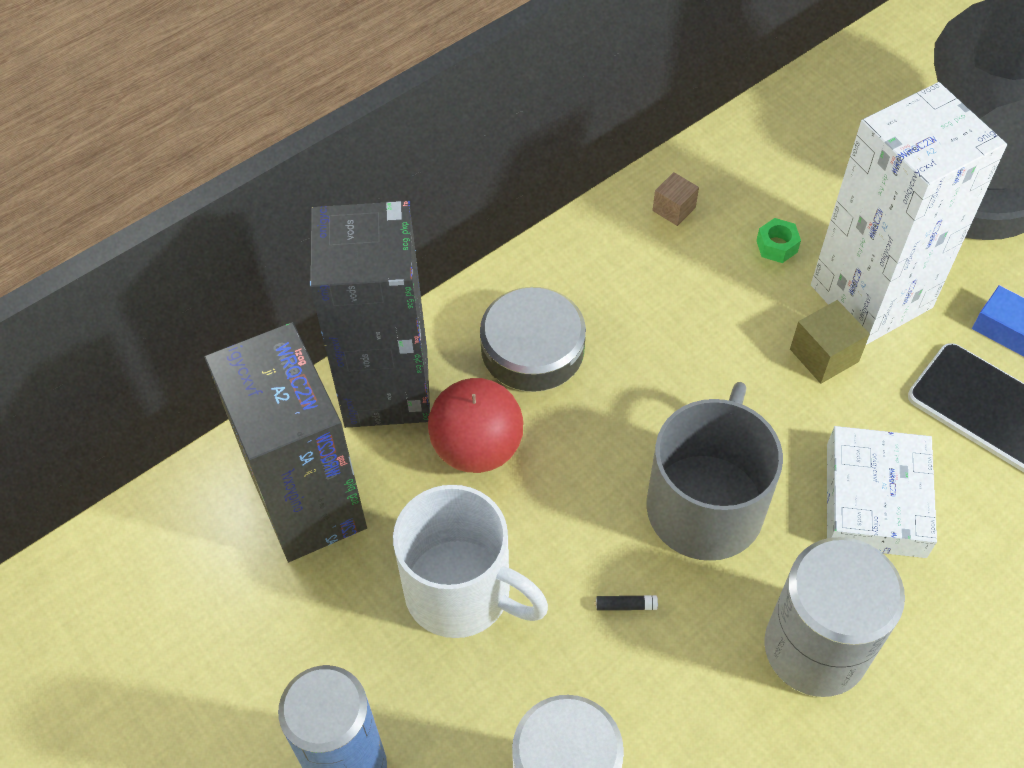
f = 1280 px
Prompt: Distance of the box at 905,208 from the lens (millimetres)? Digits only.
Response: 921

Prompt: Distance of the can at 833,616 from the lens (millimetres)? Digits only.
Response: 811

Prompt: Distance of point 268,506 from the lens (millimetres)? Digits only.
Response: 878

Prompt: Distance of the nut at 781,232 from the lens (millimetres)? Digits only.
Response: 1108

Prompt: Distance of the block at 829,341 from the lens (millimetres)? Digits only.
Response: 1008

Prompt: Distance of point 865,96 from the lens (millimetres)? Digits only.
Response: 1204

